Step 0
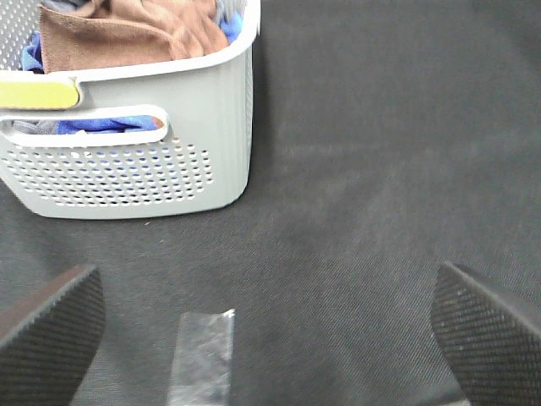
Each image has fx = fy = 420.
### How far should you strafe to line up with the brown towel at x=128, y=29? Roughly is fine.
left by 136 mm

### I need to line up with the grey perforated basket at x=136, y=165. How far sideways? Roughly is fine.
left by 108 mm

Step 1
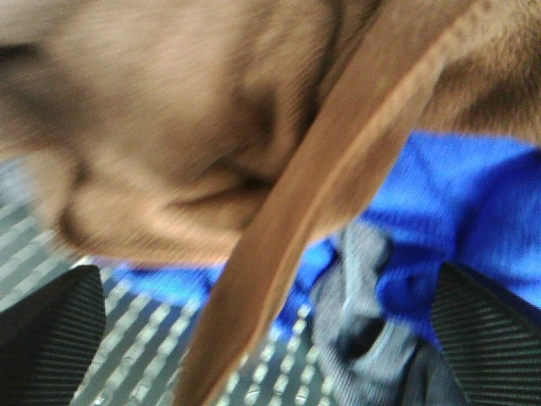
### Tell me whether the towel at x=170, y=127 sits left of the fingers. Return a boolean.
true

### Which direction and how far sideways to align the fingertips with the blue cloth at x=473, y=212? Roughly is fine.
right by 69 mm

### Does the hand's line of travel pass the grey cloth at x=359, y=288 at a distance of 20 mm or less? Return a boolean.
false

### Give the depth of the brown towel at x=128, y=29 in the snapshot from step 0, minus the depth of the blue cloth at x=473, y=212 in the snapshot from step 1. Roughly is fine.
281 mm

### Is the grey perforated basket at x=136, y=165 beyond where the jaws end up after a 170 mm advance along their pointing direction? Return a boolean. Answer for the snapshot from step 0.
true

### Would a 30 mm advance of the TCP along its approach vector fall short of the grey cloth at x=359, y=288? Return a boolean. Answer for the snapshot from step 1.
true

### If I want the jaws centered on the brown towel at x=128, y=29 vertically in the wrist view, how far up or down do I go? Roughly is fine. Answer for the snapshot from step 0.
up by 68 mm

